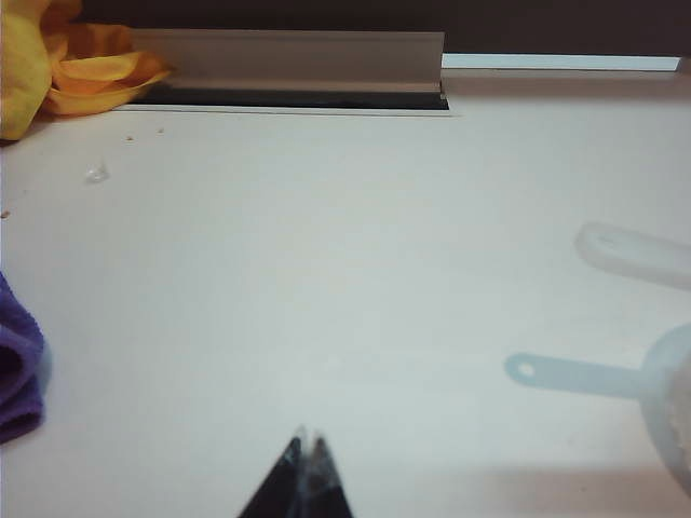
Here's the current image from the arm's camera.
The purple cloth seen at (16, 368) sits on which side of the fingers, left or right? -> left
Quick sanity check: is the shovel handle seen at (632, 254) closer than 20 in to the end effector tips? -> yes
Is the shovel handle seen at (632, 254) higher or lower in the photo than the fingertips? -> higher
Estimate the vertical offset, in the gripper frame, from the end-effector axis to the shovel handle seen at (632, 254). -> down: 0.077 m
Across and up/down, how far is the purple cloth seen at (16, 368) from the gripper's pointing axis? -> left: 0.151 m, then down: 0.078 m
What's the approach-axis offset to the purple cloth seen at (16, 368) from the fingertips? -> 0.112 m
